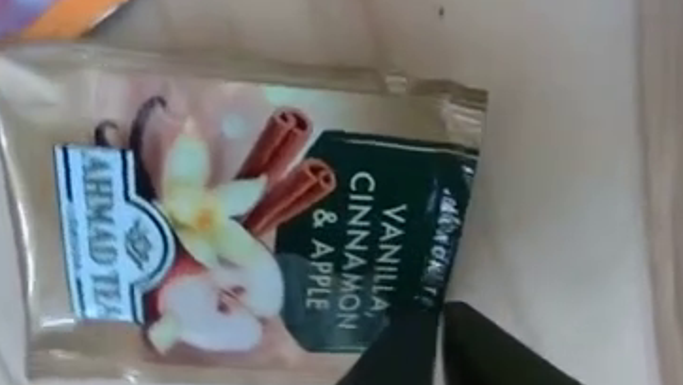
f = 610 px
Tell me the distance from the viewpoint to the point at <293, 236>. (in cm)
10 cm

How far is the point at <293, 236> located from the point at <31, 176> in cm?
4 cm

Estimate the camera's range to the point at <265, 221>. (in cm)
10 cm

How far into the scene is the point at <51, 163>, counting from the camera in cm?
9 cm

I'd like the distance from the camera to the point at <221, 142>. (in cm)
9 cm

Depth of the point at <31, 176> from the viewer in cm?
10 cm

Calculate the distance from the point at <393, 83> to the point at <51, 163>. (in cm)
5 cm

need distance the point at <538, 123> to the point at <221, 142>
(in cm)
5 cm

